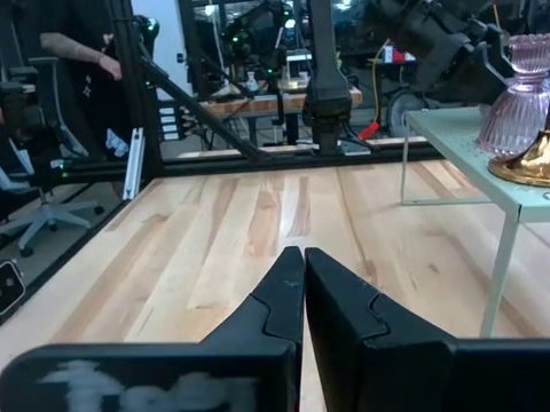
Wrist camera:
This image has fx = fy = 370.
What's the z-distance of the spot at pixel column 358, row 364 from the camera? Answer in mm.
64 millimetres
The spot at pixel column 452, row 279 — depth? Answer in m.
0.377 metres
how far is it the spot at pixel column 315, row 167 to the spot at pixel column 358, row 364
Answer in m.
0.682 metres
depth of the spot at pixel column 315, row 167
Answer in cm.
73.5 centimetres
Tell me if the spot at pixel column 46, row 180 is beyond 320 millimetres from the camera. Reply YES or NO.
YES
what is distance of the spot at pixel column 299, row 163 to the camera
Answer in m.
0.739 metres
